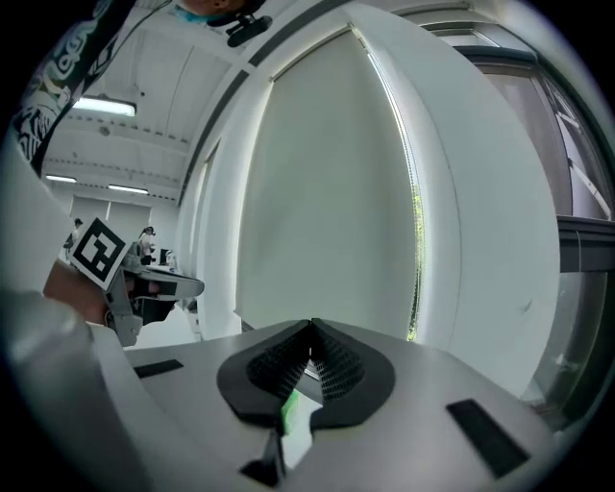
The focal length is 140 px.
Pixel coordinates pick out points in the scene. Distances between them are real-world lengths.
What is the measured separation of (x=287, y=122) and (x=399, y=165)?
61.7cm

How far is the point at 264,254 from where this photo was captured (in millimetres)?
576

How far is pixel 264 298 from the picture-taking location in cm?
55.8

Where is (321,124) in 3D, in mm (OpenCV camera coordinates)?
(47, -451, 440)

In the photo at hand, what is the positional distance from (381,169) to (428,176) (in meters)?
0.116

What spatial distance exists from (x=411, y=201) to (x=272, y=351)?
33.7 cm

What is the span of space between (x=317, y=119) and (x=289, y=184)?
286mm

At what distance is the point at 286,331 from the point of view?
0.282ft

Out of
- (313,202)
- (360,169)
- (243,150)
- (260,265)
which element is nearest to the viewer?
(360,169)

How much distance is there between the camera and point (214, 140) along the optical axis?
1.661m

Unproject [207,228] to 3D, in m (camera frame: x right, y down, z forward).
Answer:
(-0.521, -0.097, 0.654)

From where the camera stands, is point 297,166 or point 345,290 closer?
point 345,290

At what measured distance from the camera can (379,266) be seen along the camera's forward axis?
295 mm

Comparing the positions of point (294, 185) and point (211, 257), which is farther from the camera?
point (211, 257)

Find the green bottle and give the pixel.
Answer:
[286, 410]

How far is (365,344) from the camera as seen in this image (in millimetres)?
67

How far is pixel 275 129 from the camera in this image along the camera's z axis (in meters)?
0.655

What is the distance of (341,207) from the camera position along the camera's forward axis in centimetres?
36.7
